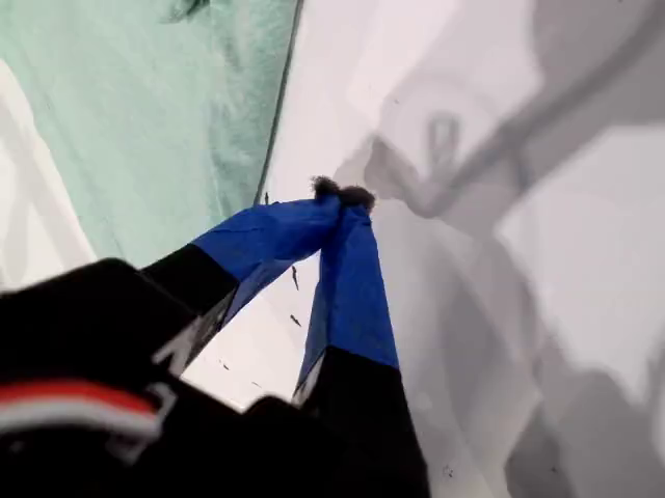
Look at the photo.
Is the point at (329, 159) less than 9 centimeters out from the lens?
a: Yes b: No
b
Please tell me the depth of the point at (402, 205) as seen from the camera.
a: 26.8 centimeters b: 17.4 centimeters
b
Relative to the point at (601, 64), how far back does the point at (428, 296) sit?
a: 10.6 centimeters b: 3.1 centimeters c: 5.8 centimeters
c
